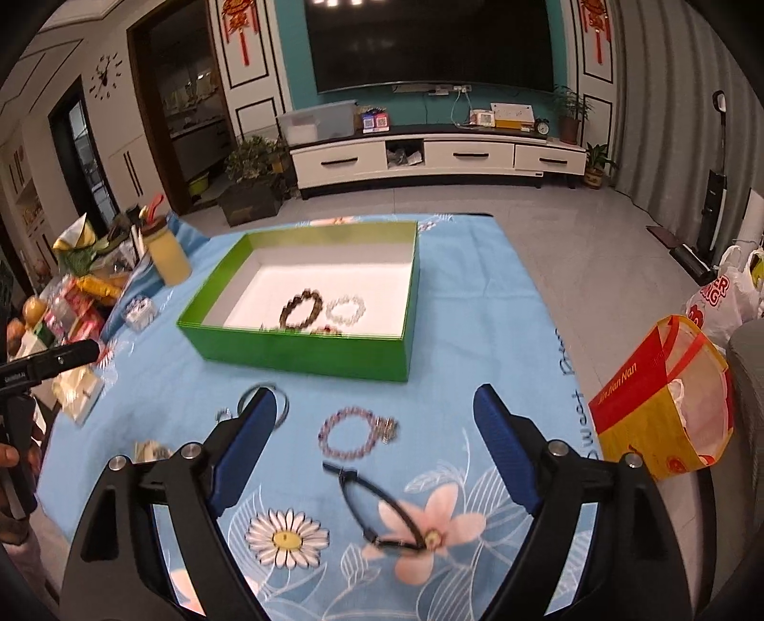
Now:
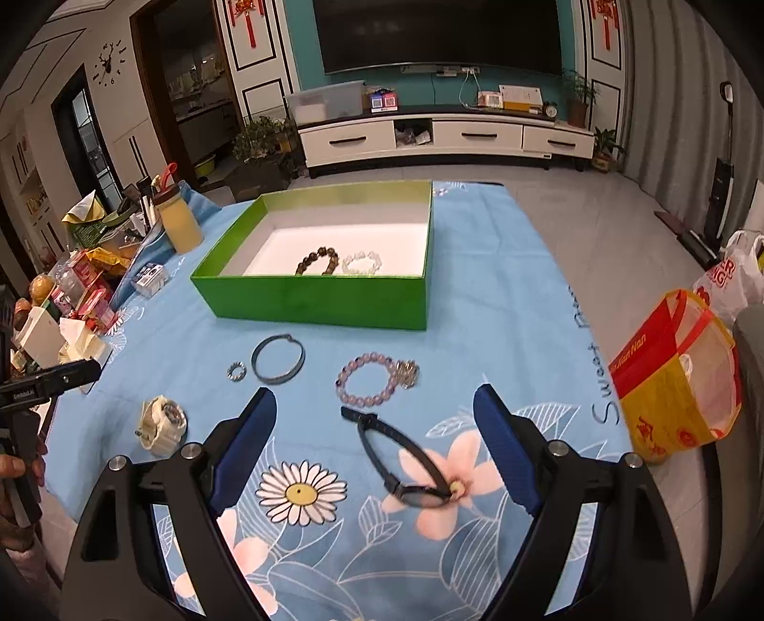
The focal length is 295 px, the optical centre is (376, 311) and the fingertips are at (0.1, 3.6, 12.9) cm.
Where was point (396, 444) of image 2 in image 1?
[376, 497]
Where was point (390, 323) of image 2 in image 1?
[372, 374]
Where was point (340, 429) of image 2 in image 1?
[322, 481]
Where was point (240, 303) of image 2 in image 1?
[226, 349]
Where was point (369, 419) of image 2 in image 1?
[349, 475]
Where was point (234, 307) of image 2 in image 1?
[221, 352]
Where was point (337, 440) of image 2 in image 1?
[320, 491]
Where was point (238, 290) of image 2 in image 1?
[224, 335]
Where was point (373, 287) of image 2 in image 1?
[354, 342]
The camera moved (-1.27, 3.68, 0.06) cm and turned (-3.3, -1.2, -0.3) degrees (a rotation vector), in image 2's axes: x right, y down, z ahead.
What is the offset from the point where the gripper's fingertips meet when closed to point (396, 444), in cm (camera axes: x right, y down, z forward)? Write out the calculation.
Match in image 1: (376, 497)
Lens distortion: too large to triangulate
Estimated depth ≈ 22.1 cm
Right of the camera ≈ 1.6 cm
Down from the camera ≈ 10.8 cm
From the fingertips = (right, down, depth) - fingertips = (1.6, 10.8, 22.1) - (0.1, 3.6, 12.9) = (1.5, 7.2, 9.2) cm
If I closed now, would that point be between the fingertips? no
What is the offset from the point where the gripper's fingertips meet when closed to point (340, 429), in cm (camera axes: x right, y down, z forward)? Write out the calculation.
Match in image 1: (322, 481)
Lens distortion: too large to triangulate
Estimated depth ≈ 23.5 cm
Right of the camera ≈ -3.1 cm
Down from the camera ≈ 10.1 cm
From the fingertips = (right, down, depth) - fingertips = (-3.1, 10.1, 23.5) - (0.1, 3.6, 12.9) = (-3.2, 6.5, 10.6) cm
If I closed now, would that point be between the fingertips? no
